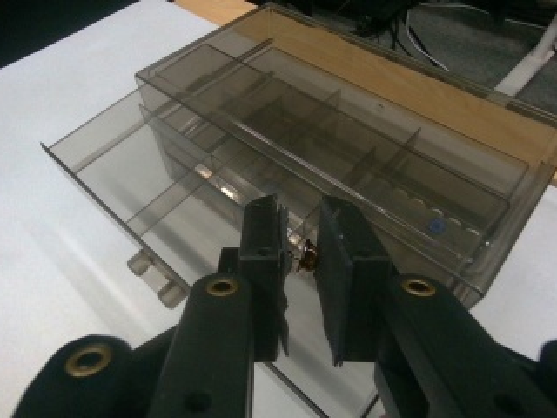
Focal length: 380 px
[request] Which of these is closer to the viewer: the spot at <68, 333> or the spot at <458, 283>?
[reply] spot at <458, 283>
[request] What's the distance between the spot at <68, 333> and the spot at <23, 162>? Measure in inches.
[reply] 7.3
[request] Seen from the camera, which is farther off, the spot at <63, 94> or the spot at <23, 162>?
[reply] spot at <63, 94>
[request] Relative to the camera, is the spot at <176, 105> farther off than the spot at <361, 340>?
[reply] yes
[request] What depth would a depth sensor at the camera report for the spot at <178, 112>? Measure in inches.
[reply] 9.2
